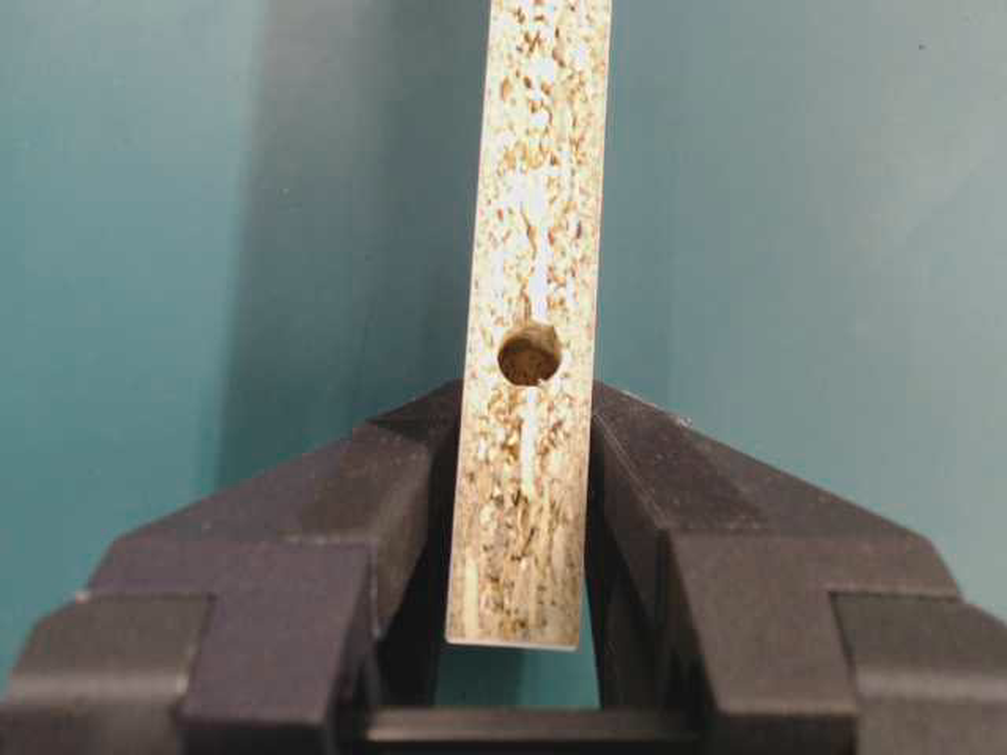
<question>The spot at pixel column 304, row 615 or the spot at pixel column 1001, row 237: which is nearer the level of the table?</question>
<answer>spot at pixel column 1001, row 237</answer>
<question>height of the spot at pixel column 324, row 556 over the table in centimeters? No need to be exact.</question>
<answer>9</answer>
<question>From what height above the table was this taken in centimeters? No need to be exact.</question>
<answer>17</answer>
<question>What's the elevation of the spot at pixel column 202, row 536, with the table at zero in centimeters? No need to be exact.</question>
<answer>9</answer>
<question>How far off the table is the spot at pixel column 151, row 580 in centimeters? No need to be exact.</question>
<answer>10</answer>
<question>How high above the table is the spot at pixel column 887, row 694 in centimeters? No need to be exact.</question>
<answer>11</answer>
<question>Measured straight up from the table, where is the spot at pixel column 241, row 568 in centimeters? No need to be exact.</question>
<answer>9</answer>
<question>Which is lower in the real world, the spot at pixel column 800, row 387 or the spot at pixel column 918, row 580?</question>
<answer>spot at pixel column 800, row 387</answer>
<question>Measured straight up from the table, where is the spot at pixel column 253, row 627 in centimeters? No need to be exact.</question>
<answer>10</answer>
